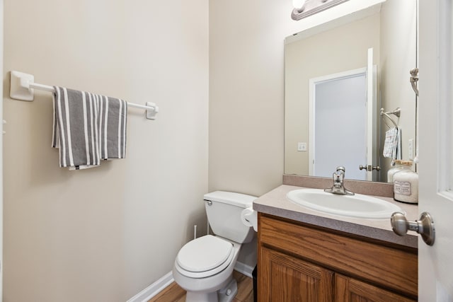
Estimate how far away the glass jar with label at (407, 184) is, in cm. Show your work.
Endpoints: (406, 161), (406, 203)
True size: about 20.5 cm
Apparent size = 203 - 161 = 42 px
Focal length: about 190 px
Distance = focal length * true size / apparent size = 190 * 20.5 / 42 = 92.7 cm
